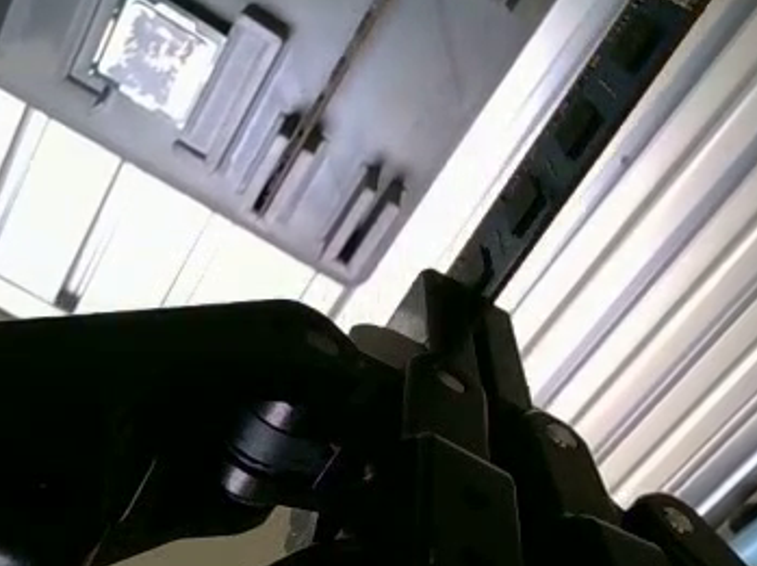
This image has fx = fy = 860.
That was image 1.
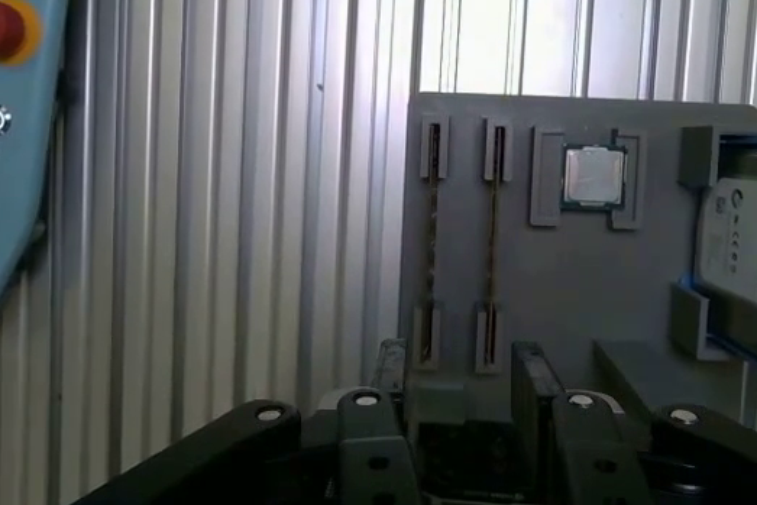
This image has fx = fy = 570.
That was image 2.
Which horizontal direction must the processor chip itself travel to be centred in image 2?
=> Left.
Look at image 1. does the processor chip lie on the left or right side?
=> Left.
